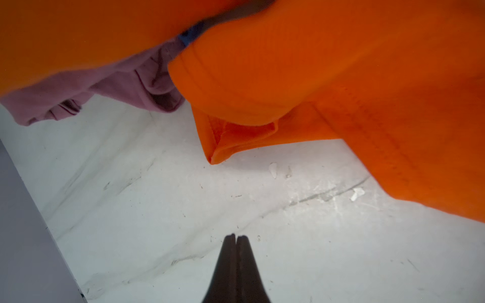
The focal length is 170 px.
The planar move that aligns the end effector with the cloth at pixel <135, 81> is 7 centimeters to the left and 8 centimeters up.
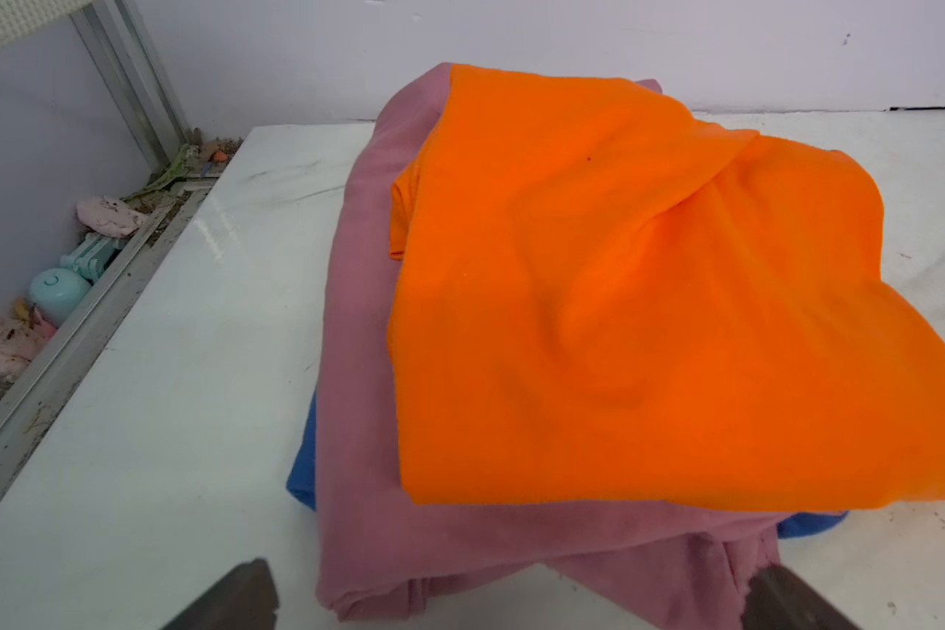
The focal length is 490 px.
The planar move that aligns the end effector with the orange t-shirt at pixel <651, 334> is 4 centimeters to the right and 2 centimeters up.
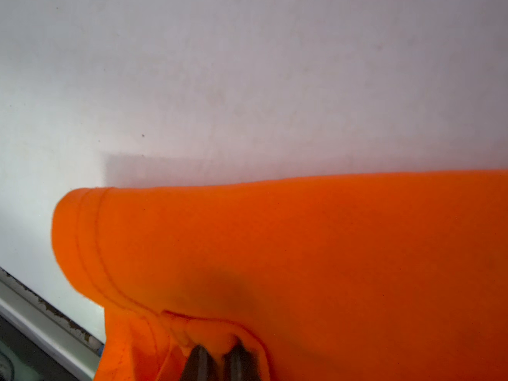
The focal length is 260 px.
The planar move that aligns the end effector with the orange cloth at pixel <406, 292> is 5 centimeters to the right and 4 centimeters up.
